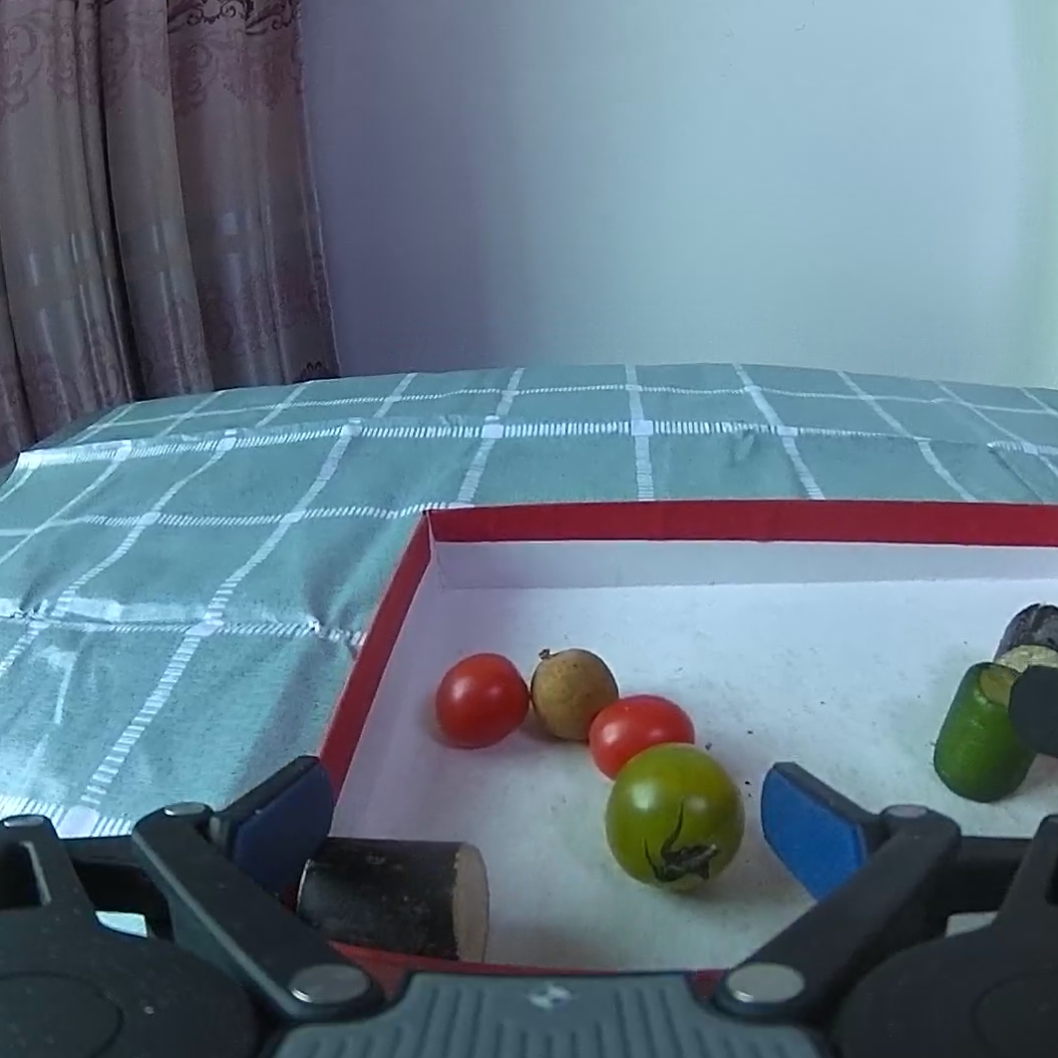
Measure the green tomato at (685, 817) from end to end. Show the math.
True size ≈ 3.2 cm
Opposite edges: (605, 817), (743, 817)
Size in the image = 743 - 605 = 138 px
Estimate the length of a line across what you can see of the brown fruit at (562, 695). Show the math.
True size ≈ 2.5 cm
Opposite edges: (542, 724), (594, 654)
Size in the image = sqrt((594 - 542)^2 + (724 - 654)^2) = 87 px
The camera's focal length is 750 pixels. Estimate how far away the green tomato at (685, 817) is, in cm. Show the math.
Depth = focal length * true size / size in the image = 750 * 3.2 / 138 = 17.4 cm
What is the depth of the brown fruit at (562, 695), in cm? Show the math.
Depth = focal length * true size / size in the image = 750 * 2.5 / 87 = 21.6 cm
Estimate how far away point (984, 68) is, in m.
0.717
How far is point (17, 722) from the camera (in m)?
0.229
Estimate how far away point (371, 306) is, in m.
1.222
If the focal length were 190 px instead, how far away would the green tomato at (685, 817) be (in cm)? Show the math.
Depth = focal length * true size / size in the image = 190 * 3.2 / 138 = 4.4 cm
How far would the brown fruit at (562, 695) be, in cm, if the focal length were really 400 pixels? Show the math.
Depth = focal length * true size / size in the image = 400 * 2.5 / 87 = 11.5 cm
